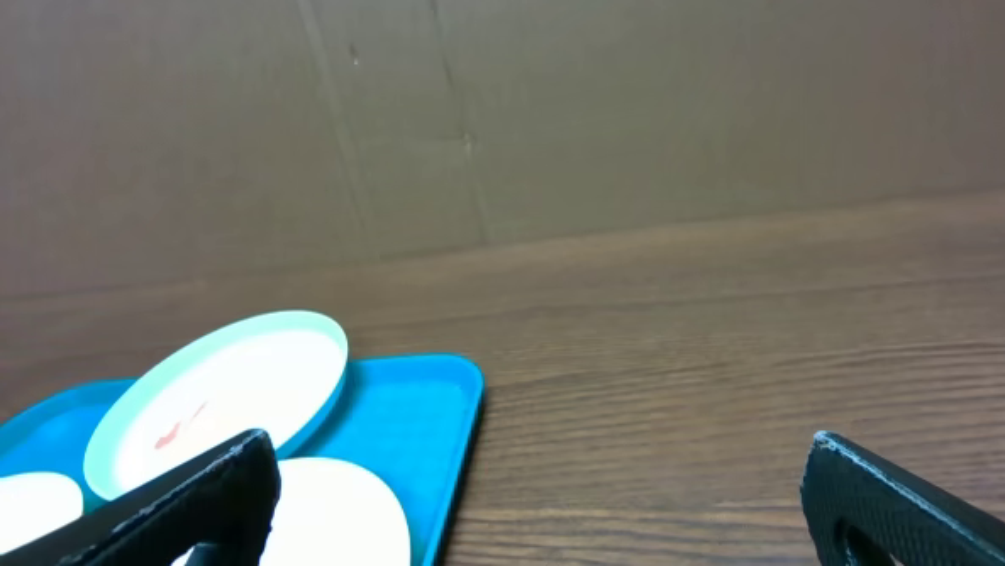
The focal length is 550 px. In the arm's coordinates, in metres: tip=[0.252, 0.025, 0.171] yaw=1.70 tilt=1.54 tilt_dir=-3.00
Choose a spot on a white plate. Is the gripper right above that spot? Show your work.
White plate: pixel (39, 495)
Where the gripper would land: below the image
Offset right in the image ≈ -0.371 m
Offset up in the image ≈ 0.184 m
Image right, in the arm's axes = (cos(yaw), sin(yaw)) = (cos(1.70), sin(1.70)) = (-0.129, 0.992)
Image up, in the arm's axes = (-sin(yaw), cos(yaw)) = (-0.992, -0.129)
Move = offset right × image right + offset up × image up = -0.371 × (-0.129, 0.992) + 0.184 × (-0.992, -0.129) = (-0.135, -0.392) m
Target = tip + move = (0.252, 0.025) + (-0.135, -0.392) = (0.117, -0.367) m
Length of the move = √((-0.135)² + (-0.392)²) = 0.415 m
Lined up (within 0.02 m)? 0.415 ≥ 0.02, so no
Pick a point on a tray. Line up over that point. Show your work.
Tray: pixel (400, 422)
Where the gripper would land: below the image
Offset right in the image ≈ -0.134 m
Offset up in the image ≈ 0.227 m
Image right, in the arm's axes = (cos(yaw), sin(yaw)) = (cos(1.70), sin(1.70)) = (-0.129, 0.992)
Image up, in the arm's axes = (-sin(yaw), cos(yaw)) = (-0.992, -0.129)
Move = offset right × image right + offset up × image up = -0.134 × (-0.129, 0.992) + 0.227 × (-0.992, -0.129) = (-0.208, -0.162) m
Target = tip + move = (0.252, 0.025) + (-0.208, -0.162) = (0.044, -0.137) m
Length of the move = √((-0.208)² + (-0.162)²) = 0.264 m
Already lined up (within 0.02 m)? 0.264 ≥ 0.02, so no
